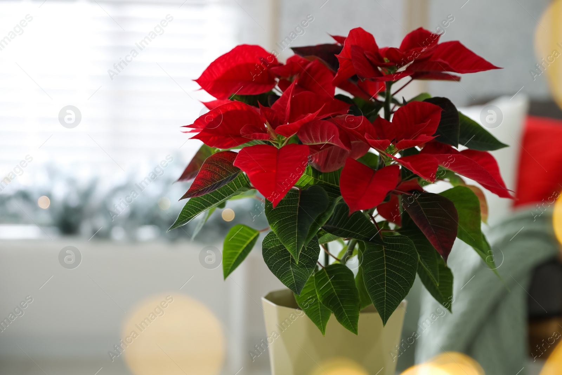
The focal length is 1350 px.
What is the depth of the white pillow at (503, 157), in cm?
381.4
